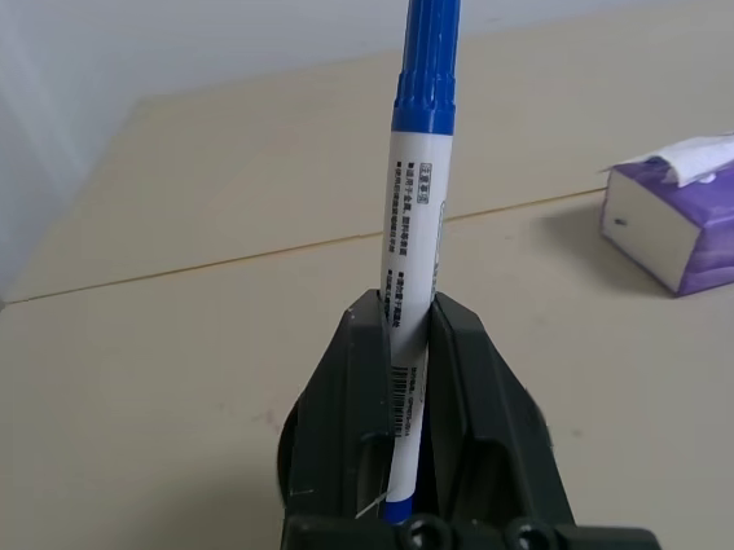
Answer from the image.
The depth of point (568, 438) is 28.1 cm.
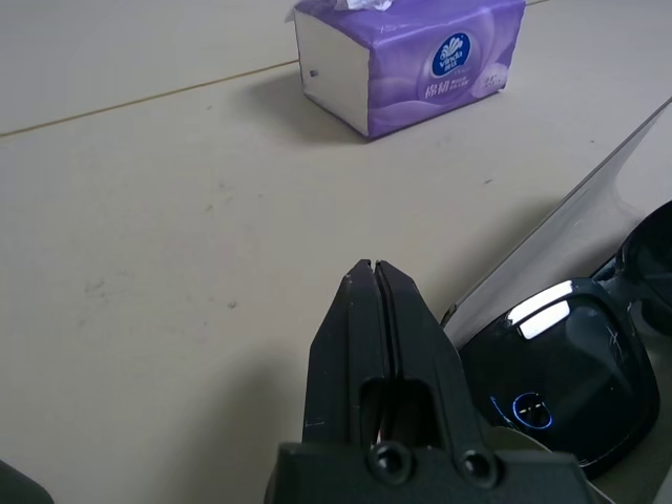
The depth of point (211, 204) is 23.4 cm.
